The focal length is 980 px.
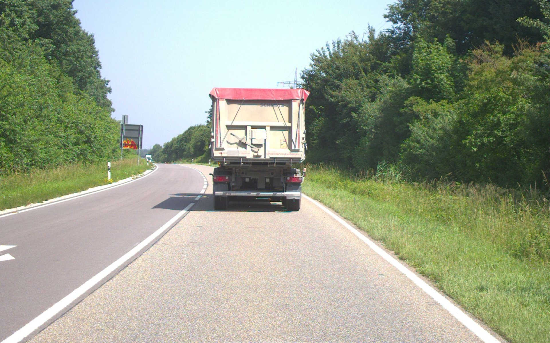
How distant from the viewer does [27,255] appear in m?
14.5

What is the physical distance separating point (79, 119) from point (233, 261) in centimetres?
5381

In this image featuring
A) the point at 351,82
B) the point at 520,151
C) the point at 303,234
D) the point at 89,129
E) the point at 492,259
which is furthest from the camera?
the point at 89,129

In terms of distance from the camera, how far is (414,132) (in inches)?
1866

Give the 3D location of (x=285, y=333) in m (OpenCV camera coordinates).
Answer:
(0.11, 1.42, 8.43)

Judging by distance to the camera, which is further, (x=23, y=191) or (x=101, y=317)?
(x=23, y=191)

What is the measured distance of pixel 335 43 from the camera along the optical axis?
6730 centimetres

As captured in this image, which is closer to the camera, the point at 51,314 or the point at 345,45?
the point at 51,314

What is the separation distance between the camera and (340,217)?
82.1 ft

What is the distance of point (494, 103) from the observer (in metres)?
31.2

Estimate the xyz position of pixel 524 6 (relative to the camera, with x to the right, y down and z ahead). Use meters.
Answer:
(12.07, -7.73, 47.05)

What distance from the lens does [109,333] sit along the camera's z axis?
8.49 m

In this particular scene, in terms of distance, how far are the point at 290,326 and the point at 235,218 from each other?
49.6ft

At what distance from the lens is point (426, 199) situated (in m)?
29.5

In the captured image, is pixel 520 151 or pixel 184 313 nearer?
pixel 184 313

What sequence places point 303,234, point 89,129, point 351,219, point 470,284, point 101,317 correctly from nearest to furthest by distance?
point 101,317 < point 470,284 < point 303,234 < point 351,219 < point 89,129

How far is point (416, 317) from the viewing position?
956cm

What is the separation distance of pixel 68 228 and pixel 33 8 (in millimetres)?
62547

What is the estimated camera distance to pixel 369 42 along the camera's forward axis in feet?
219

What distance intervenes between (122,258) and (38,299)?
4.11 metres

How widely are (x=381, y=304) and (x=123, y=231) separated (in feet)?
31.5

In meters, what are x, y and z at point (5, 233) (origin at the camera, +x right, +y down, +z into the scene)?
(-4.93, 1.20, 18.04)

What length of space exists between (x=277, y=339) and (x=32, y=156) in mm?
37010
